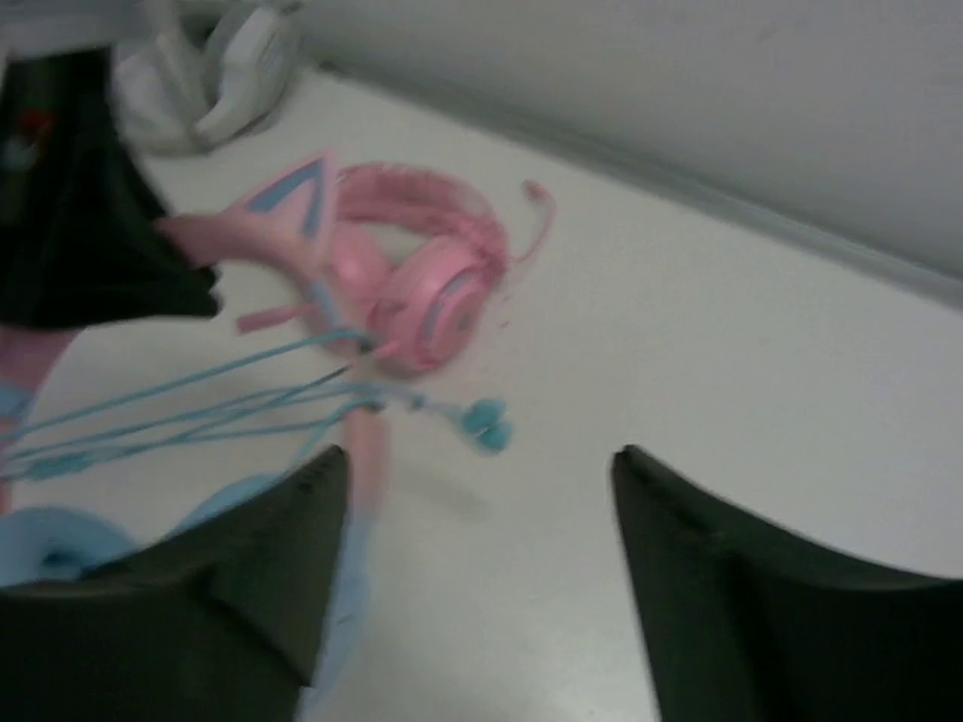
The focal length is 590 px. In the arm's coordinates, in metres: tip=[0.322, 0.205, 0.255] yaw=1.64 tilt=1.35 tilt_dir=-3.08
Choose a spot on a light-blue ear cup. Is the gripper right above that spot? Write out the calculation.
Light-blue ear cup: pixel (48, 542)
Where the gripper would land: (484, 607)
Offset right in the picture ≈ -0.151 m
Offset up in the picture ≈ -0.005 m, after correcting for the viewing angle (in raw pixels, the point is above the landing spot)
Picture right, in the arm's axes = (cos(yaw), sin(yaw)) = (cos(1.64), sin(1.64)) = (-0.069, 0.998)
Picture up, in the arm's axes = (-sin(yaw), cos(yaw)) = (-0.998, -0.069)
Move = offset right * picture right + offset up * picture up = -0.151 * (-0.069, 0.998) + (-0.005) * (-0.998, -0.069) = (0.015, -0.150) m
Target = tip + move = (0.322, 0.205) + (0.015, -0.150) = (0.337, 0.055) m
Distance to move = sqrt(0.015^2 + (-0.150)^2) = 0.151 m
Lined up (within 0.02 m)? 0.151 >= 0.02, so no
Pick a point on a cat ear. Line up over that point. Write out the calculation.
Cat ear: pixel (295, 199)
Where the gripper would land: (484, 607)
Offset right in the picture ≈ -0.073 m
Offset up in the picture ≈ 0.119 m
Picture right, in the arm's axes = (cos(yaw), sin(yaw)) = (cos(1.64), sin(1.64)) = (-0.069, 0.998)
Picture up, in the arm's axes = (-sin(yaw), cos(yaw)) = (-0.998, -0.069)
Move = offset right * picture right + offset up * picture up = -0.073 * (-0.069, 0.998) + 0.119 * (-0.998, -0.069) = (-0.114, -0.081) m
Target = tip + move = (0.322, 0.205) + (-0.114, -0.081) = (0.208, 0.124) m
Distance to move = sqrt((-0.114)^2 + (-0.081)^2) = 0.140 m
Already lined up (within 0.02 m)? 0.140 >= 0.02, so no
